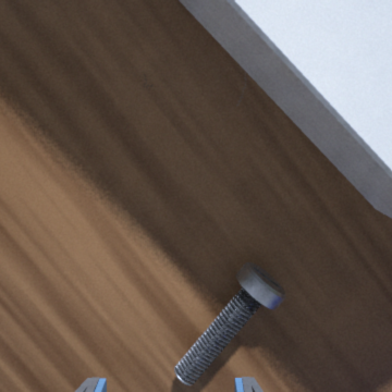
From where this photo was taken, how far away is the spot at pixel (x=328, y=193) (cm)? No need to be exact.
13 centimetres

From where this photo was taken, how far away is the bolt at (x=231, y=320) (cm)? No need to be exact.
13 centimetres

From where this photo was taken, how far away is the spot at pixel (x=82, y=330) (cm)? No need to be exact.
14 centimetres

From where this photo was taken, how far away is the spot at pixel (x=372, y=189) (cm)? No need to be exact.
11 centimetres

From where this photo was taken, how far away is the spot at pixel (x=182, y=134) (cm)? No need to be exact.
13 centimetres

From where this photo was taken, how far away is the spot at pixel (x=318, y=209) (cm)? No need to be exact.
13 centimetres

